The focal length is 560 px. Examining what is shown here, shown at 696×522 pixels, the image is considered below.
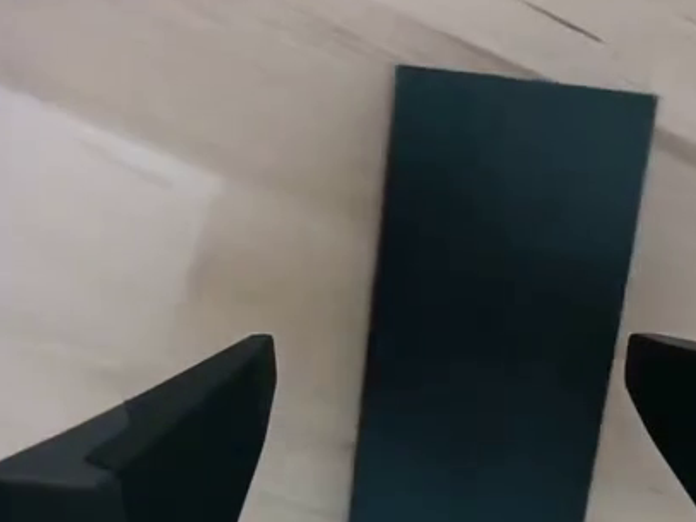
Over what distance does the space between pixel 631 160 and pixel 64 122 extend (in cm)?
11.8

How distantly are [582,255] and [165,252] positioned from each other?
0.292ft

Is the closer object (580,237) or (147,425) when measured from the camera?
(147,425)

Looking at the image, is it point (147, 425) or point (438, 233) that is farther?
point (438, 233)

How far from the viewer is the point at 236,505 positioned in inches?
3.45

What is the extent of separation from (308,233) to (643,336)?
0.069 m

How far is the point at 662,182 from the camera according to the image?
11.1 cm

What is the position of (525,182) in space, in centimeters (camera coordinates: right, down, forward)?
(3.7, -1.6, 11.3)

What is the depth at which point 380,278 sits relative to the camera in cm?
11.9

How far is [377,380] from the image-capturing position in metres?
0.122

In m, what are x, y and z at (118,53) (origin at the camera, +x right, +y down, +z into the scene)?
(-0.046, -0.042, 0.117)

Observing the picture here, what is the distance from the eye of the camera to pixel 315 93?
0.114 meters

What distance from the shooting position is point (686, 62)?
4.20 inches

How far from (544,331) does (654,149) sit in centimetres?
4.4

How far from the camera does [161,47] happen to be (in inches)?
4.55

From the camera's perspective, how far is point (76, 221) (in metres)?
0.123

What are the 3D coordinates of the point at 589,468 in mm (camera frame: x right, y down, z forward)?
(55, 47, 121)

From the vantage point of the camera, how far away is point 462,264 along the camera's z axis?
117mm

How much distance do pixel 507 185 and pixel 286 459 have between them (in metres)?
0.078

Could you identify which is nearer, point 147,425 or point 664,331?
point 147,425
